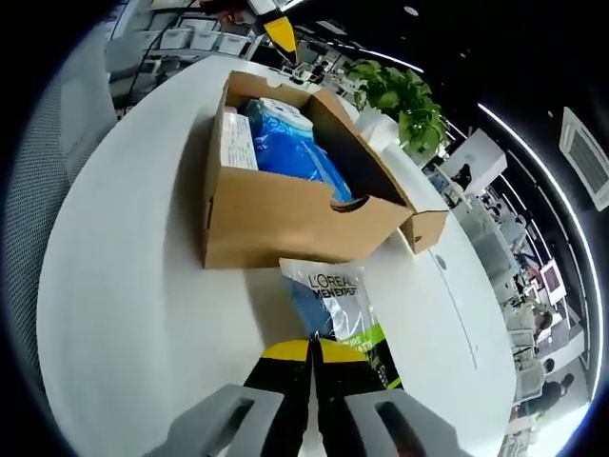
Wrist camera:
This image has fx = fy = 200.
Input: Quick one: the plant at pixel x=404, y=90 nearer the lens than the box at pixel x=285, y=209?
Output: no
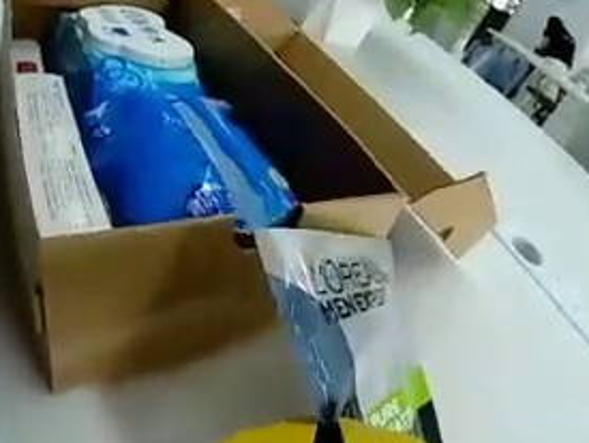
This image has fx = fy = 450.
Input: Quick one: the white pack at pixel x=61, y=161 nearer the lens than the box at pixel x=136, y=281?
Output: no
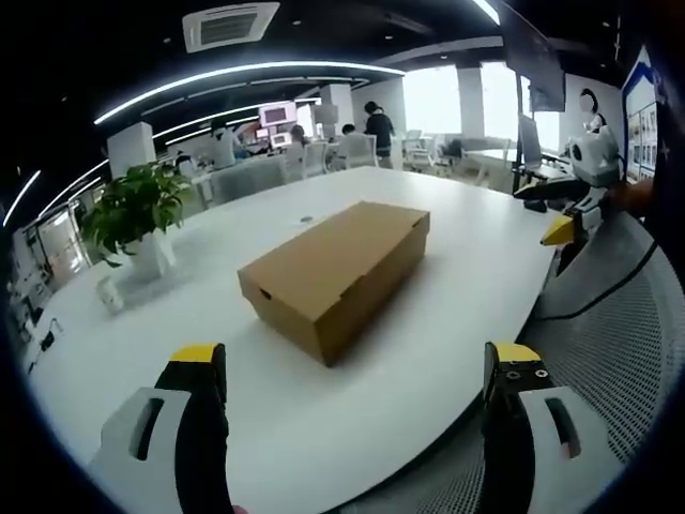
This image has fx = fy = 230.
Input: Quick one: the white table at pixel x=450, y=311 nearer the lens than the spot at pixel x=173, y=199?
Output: yes
